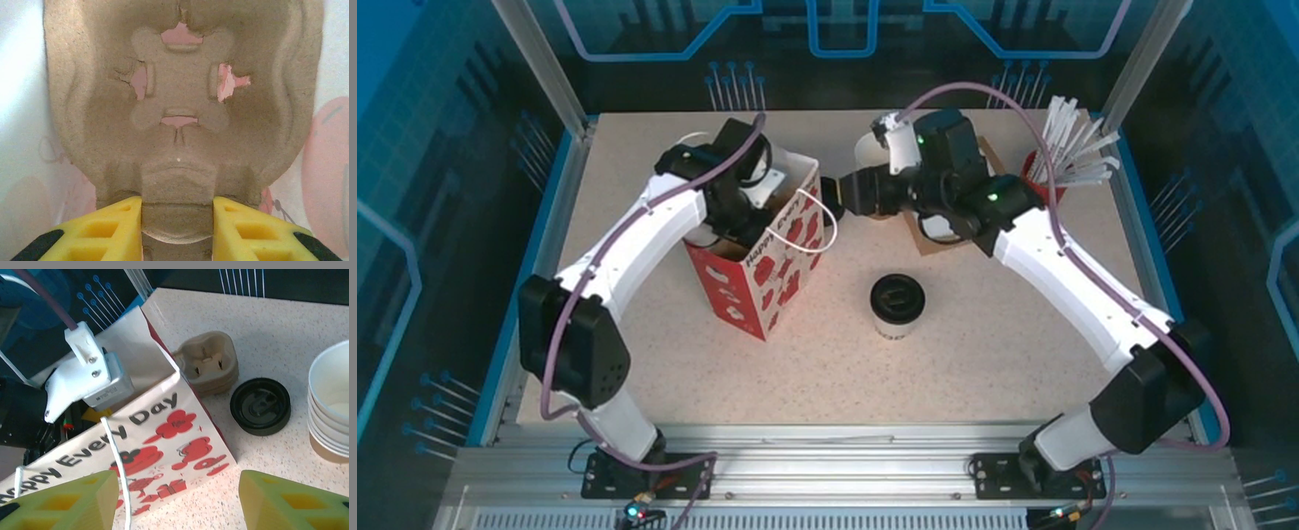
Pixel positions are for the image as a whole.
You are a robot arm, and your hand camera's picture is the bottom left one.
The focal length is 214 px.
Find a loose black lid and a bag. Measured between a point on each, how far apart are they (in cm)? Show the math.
Loose black lid: pixel (260, 405), depth ≈ 34.9 cm
Bag: pixel (163, 427), depth ≈ 19.6 cm
Difference across the image ≈ 15.1 cm
Depth difference = 34.9 - 19.6 = 15.3 cm
Distance = √(difference across the image² + depth difference²) = √(15.1² + 15.3²) = 21.5 cm
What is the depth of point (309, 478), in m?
0.310
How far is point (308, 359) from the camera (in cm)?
39.6
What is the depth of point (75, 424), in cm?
19.3
